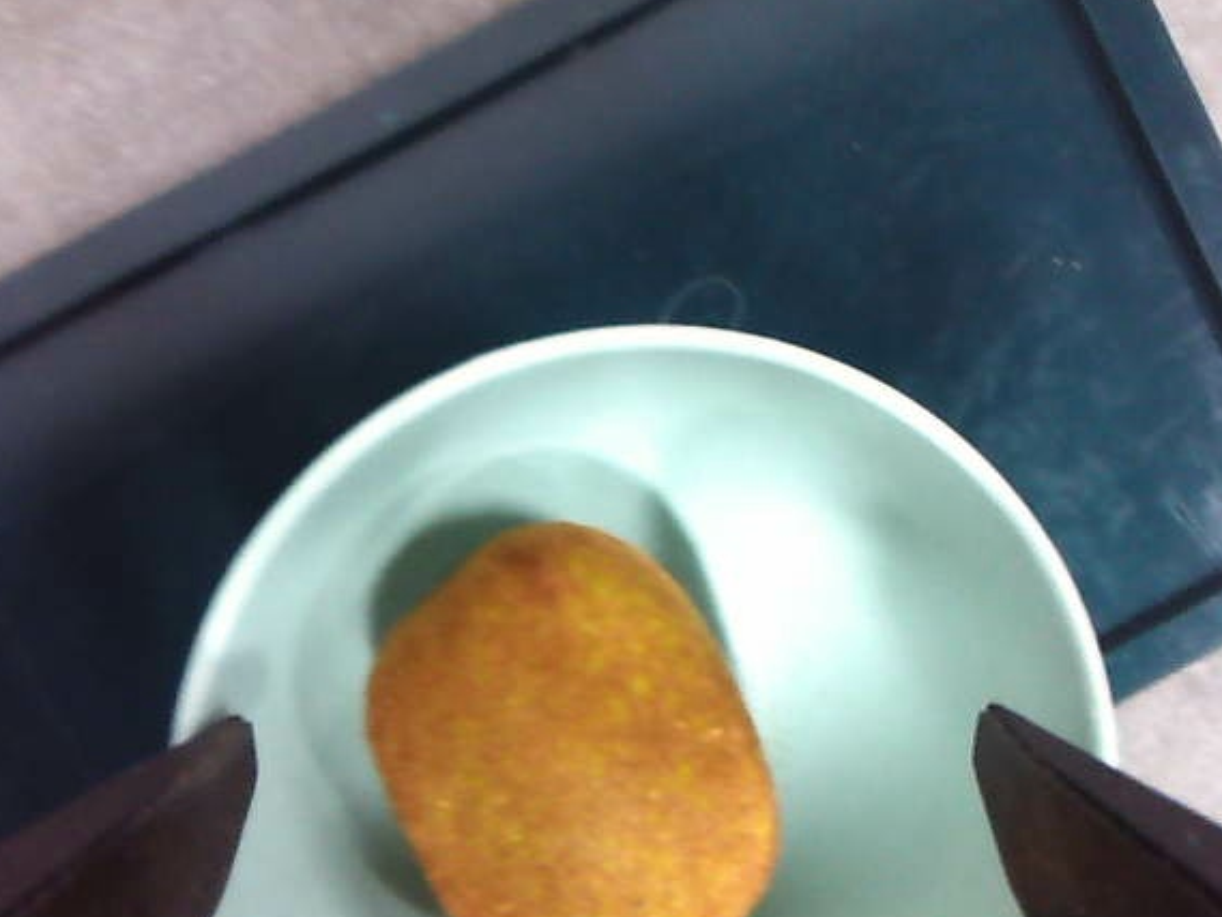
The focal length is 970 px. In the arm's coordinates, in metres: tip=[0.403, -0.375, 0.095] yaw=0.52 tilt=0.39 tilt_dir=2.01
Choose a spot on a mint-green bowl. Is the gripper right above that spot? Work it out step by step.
Mint-green bowl: at (864, 568)
Going straight down, the gripper lands at: (622, 712)
Offset right in the image ≈ 0.046 m
Offset up in the image ≈ 0.020 m
Image right, in the arm's axes = (cos(yaw), sin(yaw)) = (cos(0.52), sin(0.52)) = (0.868, 0.497)
Image up, in the arm's axes = (-sin(yaw), cos(yaw)) = (-0.497, 0.868)
Move = offset right · image right + offset up · image up = 0.046 · (0.868, 0.497) + 0.020 · (-0.497, 0.868) = (0.030, 0.040) m
Goal = tip + move = (0.403, -0.375) + (0.030, 0.040) = (0.433, -0.335) m
Distance to move = √(0.030² + 0.040²) = 0.050 m
Lined up (within 0.02 m)? 0.050 ≥ 0.02, so no
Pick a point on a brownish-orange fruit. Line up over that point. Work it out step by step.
Brownish-orange fruit: at (572, 759)
Going straight down, the gripper lands at: (622, 712)
Offset right in the image ≈ -0.007 m
Offset up in the image ≈ -0.006 m
Image right, in the arm's axes = (cos(yaw), sin(yaw)) = (cos(0.52), sin(0.52)) = (0.868, 0.497)
Image up, in the arm's axes = (-sin(yaw), cos(yaw)) = (-0.497, 0.868)
Move = offset right · image right + offset up · image up = -0.007 · (0.868, 0.497) + (-0.006) · (-0.497, 0.868) = (-0.003, -0.009) m
Goal = tip + move = (0.403, -0.375) + (-0.003, -0.009) = (0.400, -0.384) m
Distance to move = √((-0.003)² + (-0.009)²) = 0.009 m
Already lined up (within 0.02 m)? 0.009 < 0.02, so yes
